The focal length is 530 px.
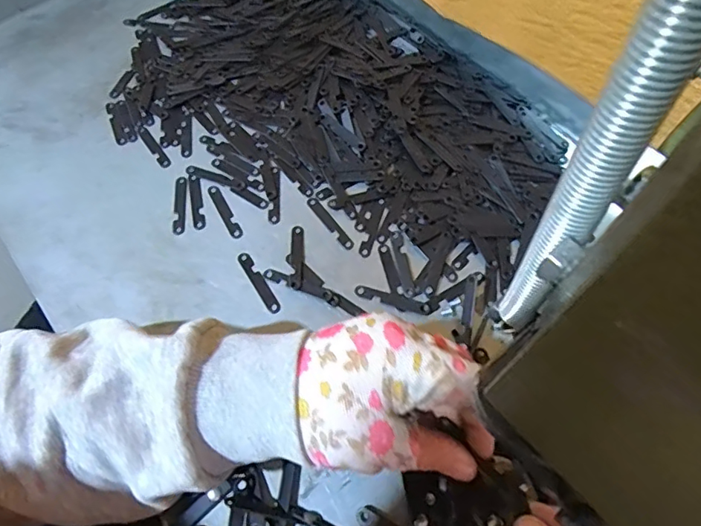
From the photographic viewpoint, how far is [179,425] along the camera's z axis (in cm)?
24.7

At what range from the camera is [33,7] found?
0.499m

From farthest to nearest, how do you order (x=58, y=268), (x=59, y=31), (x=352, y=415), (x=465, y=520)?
(x=59, y=31) > (x=58, y=268) > (x=465, y=520) > (x=352, y=415)

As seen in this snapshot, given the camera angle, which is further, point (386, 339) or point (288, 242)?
point (288, 242)

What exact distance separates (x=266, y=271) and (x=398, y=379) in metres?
0.160

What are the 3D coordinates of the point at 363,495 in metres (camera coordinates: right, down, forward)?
(0.007, 0.134, 0.318)

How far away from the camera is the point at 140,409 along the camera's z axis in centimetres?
26.1

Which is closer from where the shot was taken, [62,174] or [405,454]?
[405,454]

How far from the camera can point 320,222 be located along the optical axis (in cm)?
39.5

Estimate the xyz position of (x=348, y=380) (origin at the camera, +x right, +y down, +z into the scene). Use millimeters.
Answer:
(-1, 53, 246)

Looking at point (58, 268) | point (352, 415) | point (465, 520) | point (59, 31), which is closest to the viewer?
point (352, 415)

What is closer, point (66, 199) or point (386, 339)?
point (386, 339)

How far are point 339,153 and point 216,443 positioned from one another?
0.241 m

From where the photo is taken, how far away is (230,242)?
388mm

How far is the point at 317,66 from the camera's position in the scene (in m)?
0.451

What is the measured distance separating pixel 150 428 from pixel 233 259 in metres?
0.148

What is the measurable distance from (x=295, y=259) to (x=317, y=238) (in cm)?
2.4

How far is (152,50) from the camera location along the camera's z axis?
480 millimetres

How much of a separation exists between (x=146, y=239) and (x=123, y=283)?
3.8cm

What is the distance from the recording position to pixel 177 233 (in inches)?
15.41

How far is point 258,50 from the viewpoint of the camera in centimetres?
46.9

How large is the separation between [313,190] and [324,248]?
5.1cm

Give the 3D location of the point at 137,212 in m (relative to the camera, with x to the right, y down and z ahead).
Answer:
(-0.164, -0.039, 0.397)
